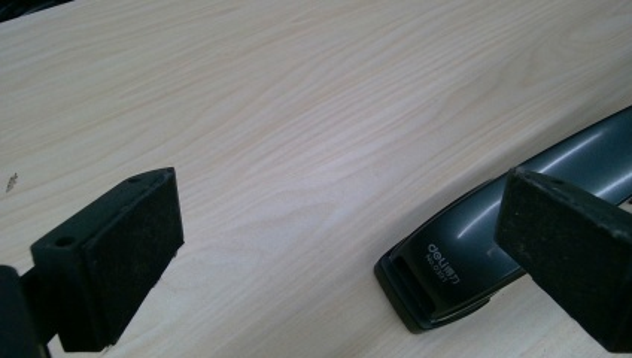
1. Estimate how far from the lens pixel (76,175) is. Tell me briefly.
0.239m from the camera.
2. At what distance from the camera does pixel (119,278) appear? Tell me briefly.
Close to 0.068m.
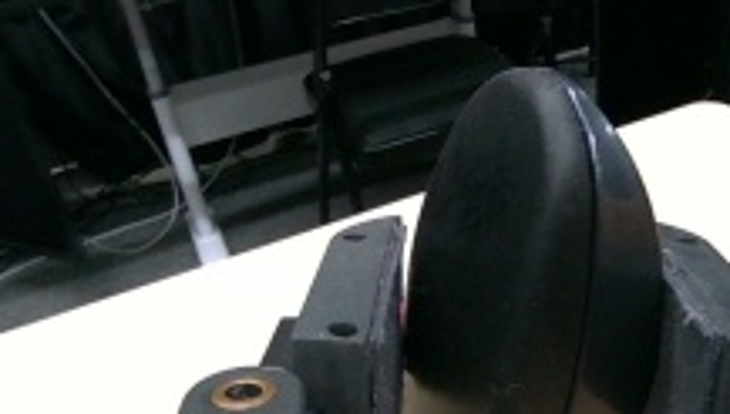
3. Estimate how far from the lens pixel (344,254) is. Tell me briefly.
0.102m from the camera.
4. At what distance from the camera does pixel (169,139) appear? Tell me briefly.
Close to 1.727m.
